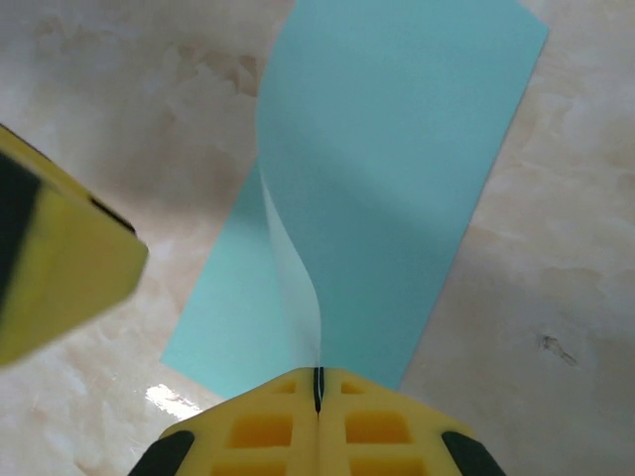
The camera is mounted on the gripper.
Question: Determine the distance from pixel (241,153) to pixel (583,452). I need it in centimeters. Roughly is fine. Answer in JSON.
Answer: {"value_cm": 17}

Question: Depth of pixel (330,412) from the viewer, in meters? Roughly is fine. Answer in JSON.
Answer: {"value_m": 0.07}

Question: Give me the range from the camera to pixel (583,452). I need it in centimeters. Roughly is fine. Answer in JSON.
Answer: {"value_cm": 13}

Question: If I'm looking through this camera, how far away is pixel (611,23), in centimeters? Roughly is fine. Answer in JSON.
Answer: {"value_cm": 16}

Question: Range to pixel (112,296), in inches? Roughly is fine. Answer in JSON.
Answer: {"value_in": 4}

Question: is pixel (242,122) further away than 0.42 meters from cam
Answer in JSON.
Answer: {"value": false}

